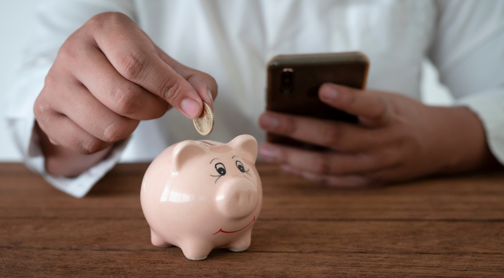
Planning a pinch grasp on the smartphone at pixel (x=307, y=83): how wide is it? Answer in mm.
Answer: It measures about 80 millimeters.
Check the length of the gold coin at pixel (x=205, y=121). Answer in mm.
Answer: around 19 millimeters
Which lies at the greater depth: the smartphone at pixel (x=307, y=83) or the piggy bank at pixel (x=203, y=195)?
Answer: I think the smartphone.
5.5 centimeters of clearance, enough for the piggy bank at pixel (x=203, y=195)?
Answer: Nope.
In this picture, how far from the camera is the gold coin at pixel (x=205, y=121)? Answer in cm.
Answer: Maybe 23.3 centimeters.
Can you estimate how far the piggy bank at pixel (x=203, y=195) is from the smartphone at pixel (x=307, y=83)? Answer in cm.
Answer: Roughly 14.8 centimeters in a straight line.
